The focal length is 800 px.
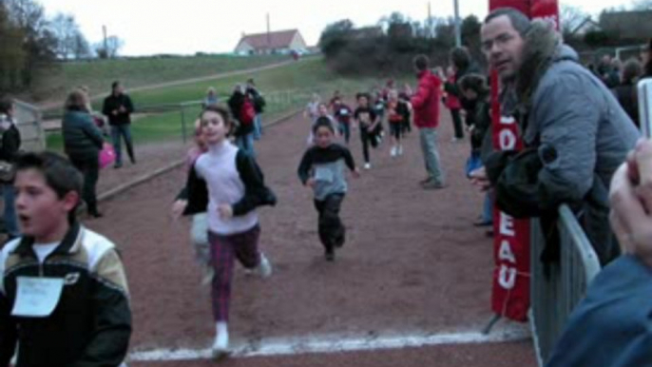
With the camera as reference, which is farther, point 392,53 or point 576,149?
point 392,53

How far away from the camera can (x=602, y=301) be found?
1411mm

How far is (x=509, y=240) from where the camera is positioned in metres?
5.41

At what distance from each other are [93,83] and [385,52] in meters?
22.9

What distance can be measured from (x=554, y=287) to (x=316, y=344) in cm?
226

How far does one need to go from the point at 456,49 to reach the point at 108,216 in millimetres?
5752

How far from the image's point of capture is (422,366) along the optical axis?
523 cm

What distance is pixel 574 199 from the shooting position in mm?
3488

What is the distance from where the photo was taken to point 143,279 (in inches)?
320

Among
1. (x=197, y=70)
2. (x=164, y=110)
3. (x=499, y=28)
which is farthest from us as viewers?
(x=197, y=70)

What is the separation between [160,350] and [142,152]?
15.8 metres

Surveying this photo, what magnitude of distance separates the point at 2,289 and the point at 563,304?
7.95 ft

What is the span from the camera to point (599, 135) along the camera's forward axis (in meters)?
3.56

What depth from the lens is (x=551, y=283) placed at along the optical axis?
162 inches

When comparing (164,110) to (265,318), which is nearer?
(265,318)

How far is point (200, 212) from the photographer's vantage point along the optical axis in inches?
262

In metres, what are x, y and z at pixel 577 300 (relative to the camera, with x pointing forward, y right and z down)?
(3.22, 1.01, 0.47)

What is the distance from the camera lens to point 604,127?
355 cm

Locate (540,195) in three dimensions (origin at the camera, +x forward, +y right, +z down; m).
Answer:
(3.52, 0.94, 0.05)

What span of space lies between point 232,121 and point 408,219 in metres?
4.50

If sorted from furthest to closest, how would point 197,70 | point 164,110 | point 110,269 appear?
1. point 197,70
2. point 164,110
3. point 110,269

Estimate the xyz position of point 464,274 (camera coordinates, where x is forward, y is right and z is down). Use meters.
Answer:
(7.43, 1.28, 0.84)

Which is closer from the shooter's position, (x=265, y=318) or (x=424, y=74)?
(x=265, y=318)
